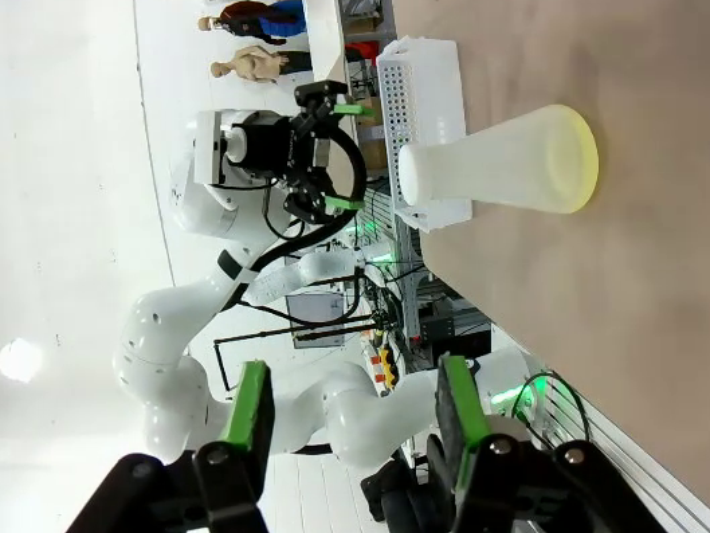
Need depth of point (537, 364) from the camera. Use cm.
I'd estimate 83.3 centimeters.
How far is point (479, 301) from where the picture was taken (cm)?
Maybe 74.3 centimeters.
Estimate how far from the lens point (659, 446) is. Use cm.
About 34.4 centimeters from the camera.
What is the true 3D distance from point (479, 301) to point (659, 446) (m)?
About 0.417 meters apart.
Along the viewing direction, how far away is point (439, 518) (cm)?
Estimated at 245.2 centimeters.
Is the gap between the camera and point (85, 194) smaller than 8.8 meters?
yes
